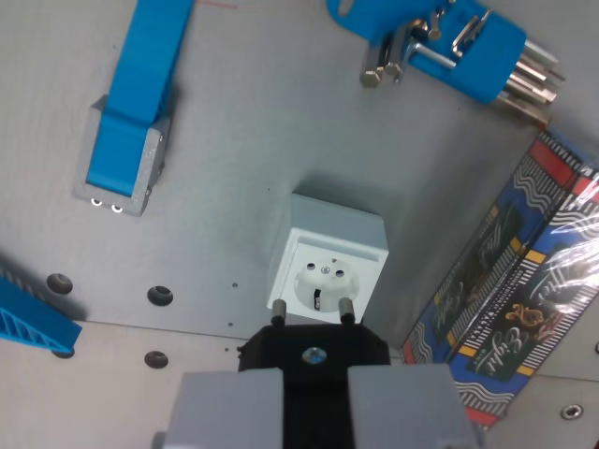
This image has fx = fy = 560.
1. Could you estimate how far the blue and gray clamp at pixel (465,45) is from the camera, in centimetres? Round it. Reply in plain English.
The range from the camera to the blue and gray clamp at pixel (465,45) is 31 centimetres.
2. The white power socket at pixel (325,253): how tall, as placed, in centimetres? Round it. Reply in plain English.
As it sits, the white power socket at pixel (325,253) is 5 centimetres tall.
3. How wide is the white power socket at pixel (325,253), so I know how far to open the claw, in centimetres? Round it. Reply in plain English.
The white power socket at pixel (325,253) has a width of 7 centimetres.
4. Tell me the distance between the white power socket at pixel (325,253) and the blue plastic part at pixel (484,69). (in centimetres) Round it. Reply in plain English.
The distance from the white power socket at pixel (325,253) to the blue plastic part at pixel (484,69) is 13 centimetres.
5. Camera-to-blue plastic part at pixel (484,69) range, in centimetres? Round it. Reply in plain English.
Judging by eye, the blue plastic part at pixel (484,69) is 31 centimetres from the camera.
